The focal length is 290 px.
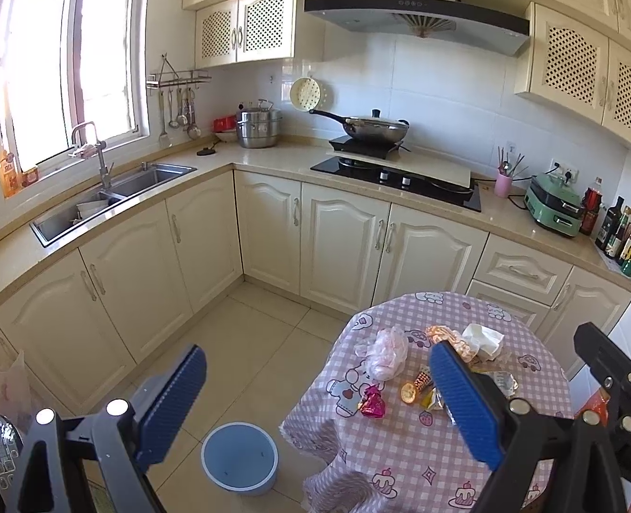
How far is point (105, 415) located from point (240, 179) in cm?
144.9

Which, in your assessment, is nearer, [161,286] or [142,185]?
[161,286]

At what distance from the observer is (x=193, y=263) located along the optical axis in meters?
1.347

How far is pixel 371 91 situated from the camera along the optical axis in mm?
1405

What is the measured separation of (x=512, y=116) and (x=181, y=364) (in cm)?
162.7

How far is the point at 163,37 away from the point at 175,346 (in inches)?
70.02

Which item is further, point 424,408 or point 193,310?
point 193,310

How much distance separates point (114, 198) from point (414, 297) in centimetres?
127.5

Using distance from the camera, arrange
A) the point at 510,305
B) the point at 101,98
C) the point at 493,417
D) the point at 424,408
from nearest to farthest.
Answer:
the point at 493,417 < the point at 424,408 < the point at 510,305 < the point at 101,98

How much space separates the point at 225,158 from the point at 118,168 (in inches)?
24.83

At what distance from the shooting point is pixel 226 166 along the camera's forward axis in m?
1.340

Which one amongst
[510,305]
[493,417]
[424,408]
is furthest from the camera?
[510,305]

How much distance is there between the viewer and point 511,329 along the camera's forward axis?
603 mm

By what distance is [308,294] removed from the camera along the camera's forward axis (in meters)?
1.577

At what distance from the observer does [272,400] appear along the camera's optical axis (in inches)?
45.42

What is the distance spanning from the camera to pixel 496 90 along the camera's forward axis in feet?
3.532

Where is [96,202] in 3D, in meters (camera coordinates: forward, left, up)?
(1.032, 0.990, 0.252)

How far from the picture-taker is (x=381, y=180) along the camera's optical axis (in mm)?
1178

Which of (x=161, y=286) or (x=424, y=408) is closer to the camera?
(x=424, y=408)

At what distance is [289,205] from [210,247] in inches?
18.23

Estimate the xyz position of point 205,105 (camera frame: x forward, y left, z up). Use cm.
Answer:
(167.3, 74.1, 102.3)

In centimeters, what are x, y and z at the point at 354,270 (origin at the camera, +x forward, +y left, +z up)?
(135.1, -18.1, -6.5)

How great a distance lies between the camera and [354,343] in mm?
580
